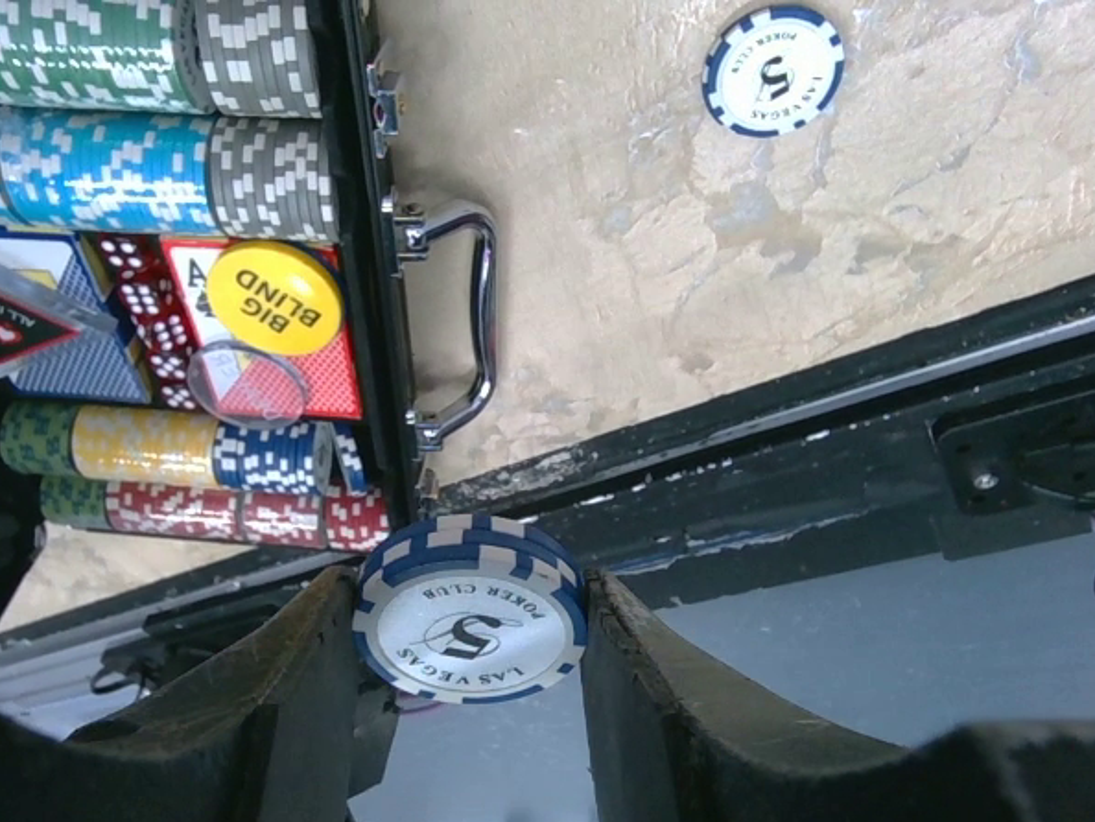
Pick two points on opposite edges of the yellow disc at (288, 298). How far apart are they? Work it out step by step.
Actual size ≈ 5.0 cm
Edge pixels: (209, 298), (340, 298)
Apparent size = 340 - 209 = 131 px
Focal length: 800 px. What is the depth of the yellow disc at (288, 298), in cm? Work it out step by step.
Distance from the camera = focal length * actual size / apparent size = 800 * 5.0 / 131 = 30.5 cm
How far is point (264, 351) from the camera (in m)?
0.321
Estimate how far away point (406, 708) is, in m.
0.654
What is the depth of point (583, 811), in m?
0.826
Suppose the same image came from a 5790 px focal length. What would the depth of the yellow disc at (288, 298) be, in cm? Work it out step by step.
Distance from the camera = focal length * actual size / apparent size = 5790 * 5.0 / 131 = 221.0 cm
